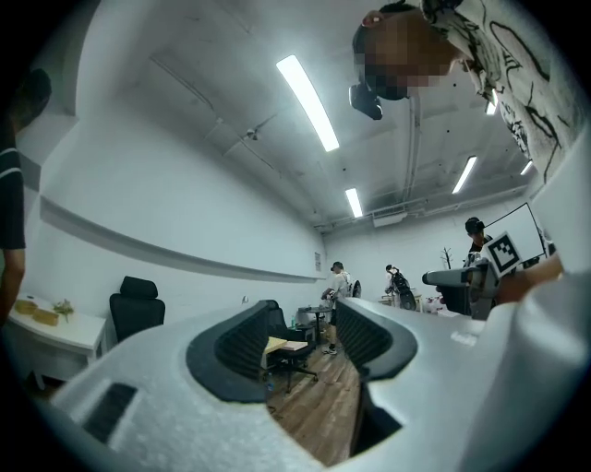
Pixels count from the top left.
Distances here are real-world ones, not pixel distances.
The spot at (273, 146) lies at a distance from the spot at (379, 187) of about 2.62m.
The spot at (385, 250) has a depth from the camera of 3.69m.
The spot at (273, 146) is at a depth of 2.00m.
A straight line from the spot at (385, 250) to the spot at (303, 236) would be 2.48m long.
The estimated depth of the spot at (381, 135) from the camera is 1.87m.
